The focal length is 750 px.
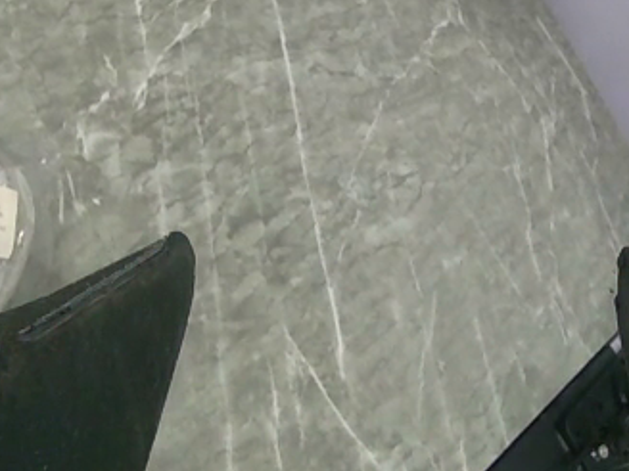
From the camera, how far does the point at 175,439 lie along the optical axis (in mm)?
396

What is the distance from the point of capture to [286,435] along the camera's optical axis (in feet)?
1.413

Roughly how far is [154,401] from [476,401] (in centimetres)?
41.0

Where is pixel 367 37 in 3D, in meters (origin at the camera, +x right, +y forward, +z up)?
(0.043, 0.598, 0.161)

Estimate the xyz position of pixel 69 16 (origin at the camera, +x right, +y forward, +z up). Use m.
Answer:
(-0.140, 0.451, 0.128)

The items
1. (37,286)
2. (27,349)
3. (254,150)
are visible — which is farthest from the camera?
(254,150)

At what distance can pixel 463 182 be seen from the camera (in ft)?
1.963

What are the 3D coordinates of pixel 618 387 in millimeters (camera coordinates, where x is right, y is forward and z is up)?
(246, 590, -125)

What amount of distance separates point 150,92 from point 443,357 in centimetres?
25.8

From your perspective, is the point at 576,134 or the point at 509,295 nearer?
the point at 509,295

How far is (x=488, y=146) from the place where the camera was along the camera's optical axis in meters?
0.637

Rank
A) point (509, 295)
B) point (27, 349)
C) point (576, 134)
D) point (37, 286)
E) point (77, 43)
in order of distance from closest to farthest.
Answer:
point (27, 349) < point (37, 286) < point (77, 43) < point (509, 295) < point (576, 134)

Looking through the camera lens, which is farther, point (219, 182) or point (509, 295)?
point (509, 295)

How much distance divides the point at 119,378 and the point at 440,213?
0.461 metres

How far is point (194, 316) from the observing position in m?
0.426

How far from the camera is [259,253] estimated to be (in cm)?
46.4

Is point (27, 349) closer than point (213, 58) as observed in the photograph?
Yes

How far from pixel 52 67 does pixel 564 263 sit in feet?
1.420

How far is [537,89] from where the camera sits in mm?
723

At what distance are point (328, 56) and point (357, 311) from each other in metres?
0.199

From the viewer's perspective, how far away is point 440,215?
56.9 cm

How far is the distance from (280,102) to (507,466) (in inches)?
11.54

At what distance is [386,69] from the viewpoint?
23.51 inches
